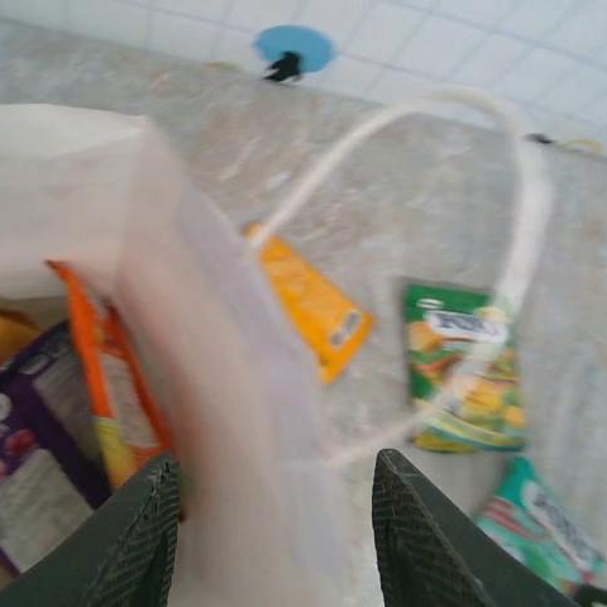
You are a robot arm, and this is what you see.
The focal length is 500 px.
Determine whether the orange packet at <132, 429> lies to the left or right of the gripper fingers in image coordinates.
left
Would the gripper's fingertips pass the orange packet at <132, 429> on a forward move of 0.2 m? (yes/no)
yes
